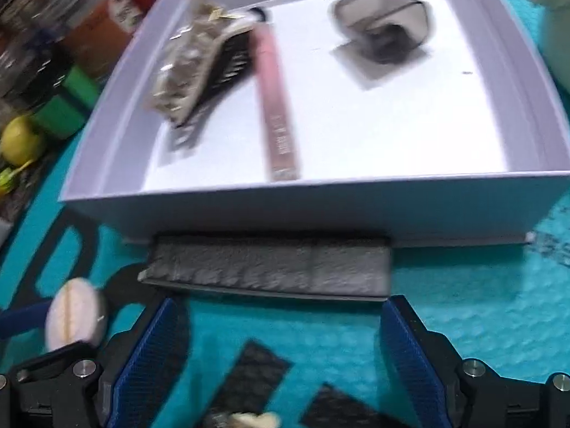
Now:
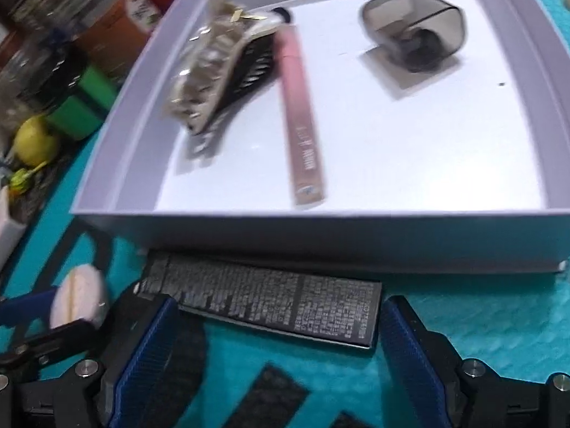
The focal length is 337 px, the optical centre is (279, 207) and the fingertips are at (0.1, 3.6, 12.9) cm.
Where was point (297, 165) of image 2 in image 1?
[272, 149]
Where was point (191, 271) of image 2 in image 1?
[175, 248]
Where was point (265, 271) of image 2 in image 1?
[244, 248]
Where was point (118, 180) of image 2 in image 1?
[104, 167]
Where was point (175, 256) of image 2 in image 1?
[159, 236]
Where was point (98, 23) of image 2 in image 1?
[82, 24]
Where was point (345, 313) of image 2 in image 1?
[320, 284]
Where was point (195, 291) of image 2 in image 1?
[178, 266]
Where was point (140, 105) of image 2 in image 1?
[124, 100]
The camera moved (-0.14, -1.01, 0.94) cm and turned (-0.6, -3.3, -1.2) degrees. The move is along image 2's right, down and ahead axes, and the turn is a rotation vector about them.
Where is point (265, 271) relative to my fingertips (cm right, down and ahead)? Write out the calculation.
In image 1: (244, 248)
Lens distortion: small
With the camera's turn undone = (244, 248) rotated by (0.6, 3.3, 1.2) degrees = (263, 244)
Disparity in y = 244 − 271 = -27 px
Pixels from centre = 244 − 207 = 37 px
Depth = (focal length × move down − pixels from centre × move ahead) / disparity = (337 × (-1.01) − 37 × 0.94) / (-27) = (-340.37 − 34.78) / (-27) = -375.15 / (-27) = 13.9 cm
Right of the camera = (x − centre x) × depth / focal length = (265 − 279) × 13.9 / 337 = -0.6 cm
Down from the camera = (y − centre y) × depth / focal length = (271 − 207) × 13.9 / 337 = 2.6 cm
From the fingertips = (right, down, depth) − fingertips = (-0.6, 2.6, 13.9) − (0.1, 3.6, 12.9) = (-0.7, -1.0, 1.0) cm
Between the fingers? maybe
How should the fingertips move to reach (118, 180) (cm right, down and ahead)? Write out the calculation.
In image 1: (104, 167)
Lens distortion: too large to triangulate
Depth ≈ 16.9 cm
Right of the camera ≈ -8.8 cm
Down from the camera ≈ -1.5 cm
From the fingertips = (right, down, depth) − fingertips = (-8.8, -1.5, 16.9) − (0.1, 3.6, 12.9) = (-8.9, -5.1, 4.0) cm
Between the fingers? no
